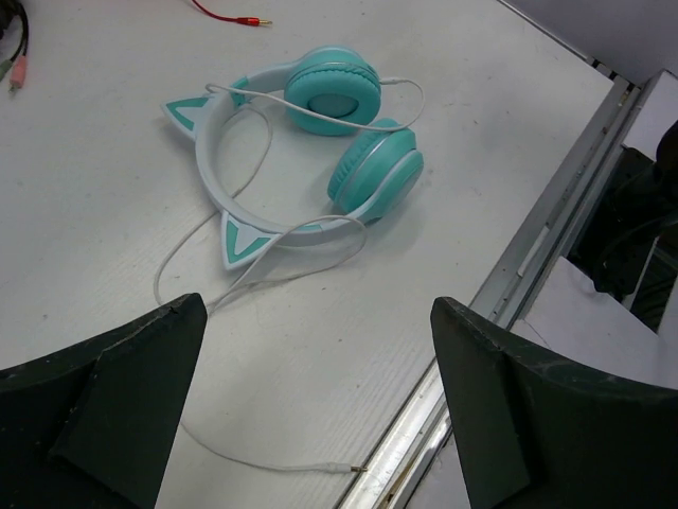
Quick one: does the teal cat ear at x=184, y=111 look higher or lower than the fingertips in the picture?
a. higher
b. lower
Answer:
a
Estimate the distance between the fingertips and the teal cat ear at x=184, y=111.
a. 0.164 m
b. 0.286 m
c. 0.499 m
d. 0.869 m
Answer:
b
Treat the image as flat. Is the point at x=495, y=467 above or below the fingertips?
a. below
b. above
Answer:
a
